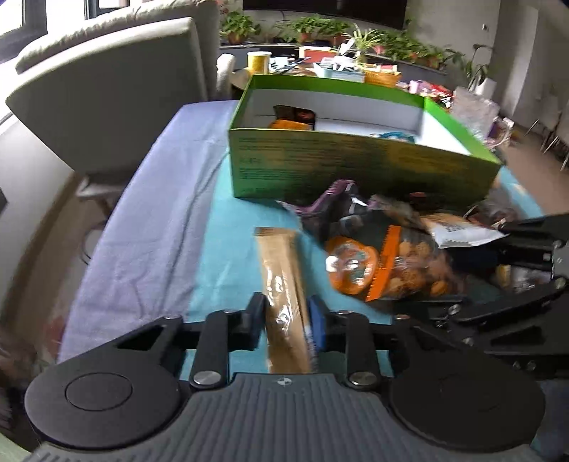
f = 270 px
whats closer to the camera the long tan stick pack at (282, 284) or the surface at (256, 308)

the surface at (256, 308)

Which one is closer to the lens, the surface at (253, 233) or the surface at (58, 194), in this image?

the surface at (253, 233)

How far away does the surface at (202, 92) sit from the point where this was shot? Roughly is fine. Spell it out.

fifty-six centimetres

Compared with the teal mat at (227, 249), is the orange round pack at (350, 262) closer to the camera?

yep

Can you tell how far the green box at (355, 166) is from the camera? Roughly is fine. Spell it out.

twenty-one centimetres

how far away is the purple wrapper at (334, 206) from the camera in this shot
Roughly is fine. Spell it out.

nineteen centimetres

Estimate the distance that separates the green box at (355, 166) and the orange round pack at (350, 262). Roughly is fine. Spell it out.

nine centimetres

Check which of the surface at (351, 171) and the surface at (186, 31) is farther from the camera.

the surface at (186, 31)

